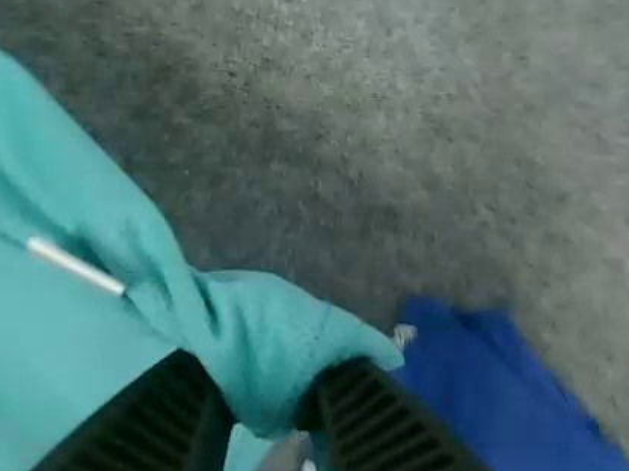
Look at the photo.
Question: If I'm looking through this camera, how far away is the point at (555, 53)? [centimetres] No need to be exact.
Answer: 36 centimetres

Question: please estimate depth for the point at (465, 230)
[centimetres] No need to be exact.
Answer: 33 centimetres

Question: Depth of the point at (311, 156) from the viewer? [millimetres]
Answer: 314 millimetres

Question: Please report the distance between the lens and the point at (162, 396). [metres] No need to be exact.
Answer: 0.11 metres

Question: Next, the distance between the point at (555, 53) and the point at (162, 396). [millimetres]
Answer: 323 millimetres

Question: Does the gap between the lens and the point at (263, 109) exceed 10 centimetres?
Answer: Yes

